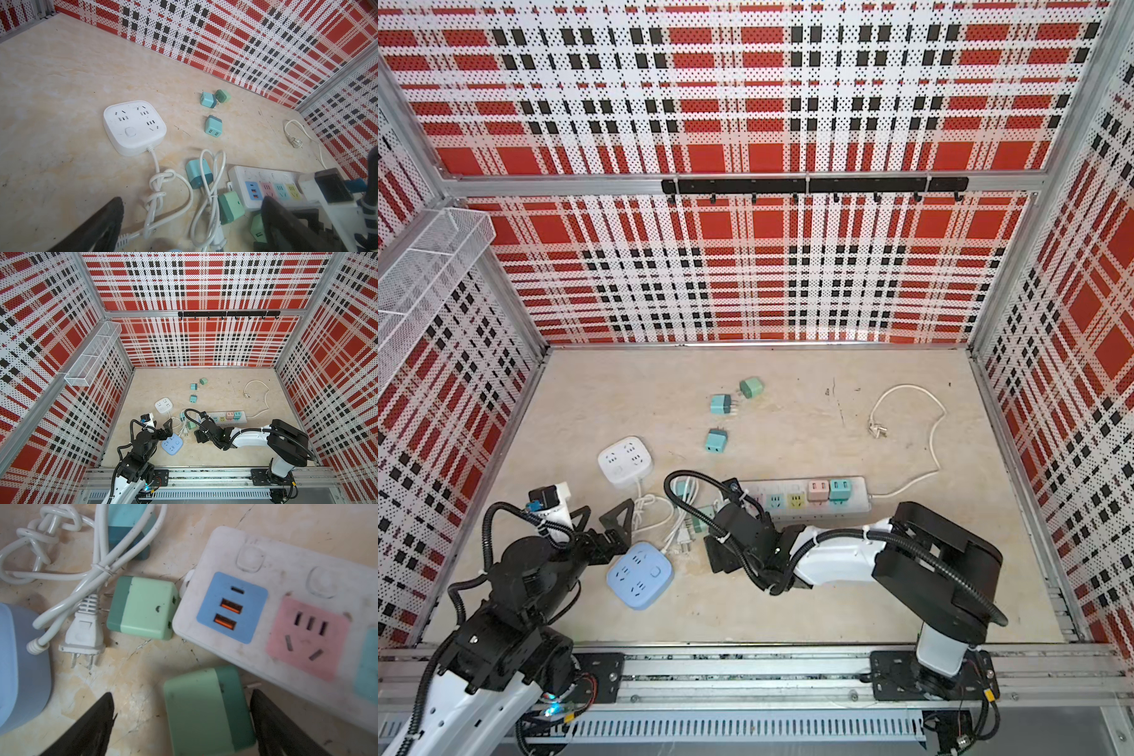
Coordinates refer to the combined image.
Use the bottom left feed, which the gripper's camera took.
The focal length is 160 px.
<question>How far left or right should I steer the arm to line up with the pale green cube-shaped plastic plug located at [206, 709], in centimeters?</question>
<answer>Right 1.6 cm</answer>
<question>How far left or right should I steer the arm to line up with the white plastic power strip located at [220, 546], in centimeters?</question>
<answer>Right 2.9 cm</answer>
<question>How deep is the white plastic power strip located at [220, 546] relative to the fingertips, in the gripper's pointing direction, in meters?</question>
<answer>0.052 m</answer>
